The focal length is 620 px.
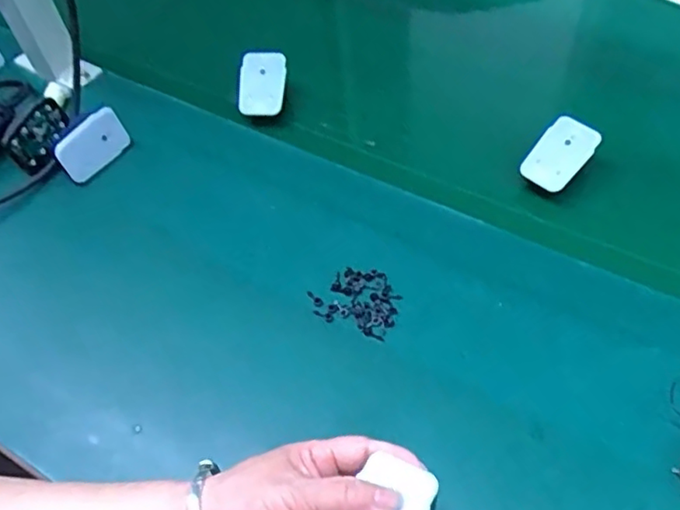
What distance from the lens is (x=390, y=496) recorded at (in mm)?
325

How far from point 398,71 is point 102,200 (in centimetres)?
84.5

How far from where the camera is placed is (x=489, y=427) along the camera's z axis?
17.15 inches

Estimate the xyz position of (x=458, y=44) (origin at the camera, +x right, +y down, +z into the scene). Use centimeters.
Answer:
(23.9, -42.1, 124.2)

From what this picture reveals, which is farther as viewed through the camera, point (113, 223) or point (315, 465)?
point (113, 223)

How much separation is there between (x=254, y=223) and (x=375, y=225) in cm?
12.3

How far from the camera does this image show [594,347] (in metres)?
0.465

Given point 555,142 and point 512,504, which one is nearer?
point 512,504

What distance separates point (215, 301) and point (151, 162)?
160 mm

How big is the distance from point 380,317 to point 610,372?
17.6cm

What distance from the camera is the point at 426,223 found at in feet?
1.747

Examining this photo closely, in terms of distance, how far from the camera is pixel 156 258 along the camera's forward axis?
1.915 ft

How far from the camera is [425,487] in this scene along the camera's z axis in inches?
12.91

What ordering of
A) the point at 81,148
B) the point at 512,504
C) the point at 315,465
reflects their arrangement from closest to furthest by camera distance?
the point at 315,465, the point at 512,504, the point at 81,148

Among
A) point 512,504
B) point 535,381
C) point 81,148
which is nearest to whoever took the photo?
point 512,504

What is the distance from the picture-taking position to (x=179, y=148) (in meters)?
0.632

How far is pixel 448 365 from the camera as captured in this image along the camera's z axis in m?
0.463

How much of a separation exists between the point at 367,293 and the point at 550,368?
151 millimetres

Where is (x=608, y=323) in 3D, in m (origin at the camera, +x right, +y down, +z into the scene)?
(0.208, 0.053, 0.474)

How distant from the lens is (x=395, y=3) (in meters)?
1.146

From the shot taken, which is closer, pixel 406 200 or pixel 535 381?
pixel 535 381

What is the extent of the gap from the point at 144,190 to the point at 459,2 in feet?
2.601

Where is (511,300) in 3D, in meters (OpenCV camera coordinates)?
(0.135, 0.036, 0.485)
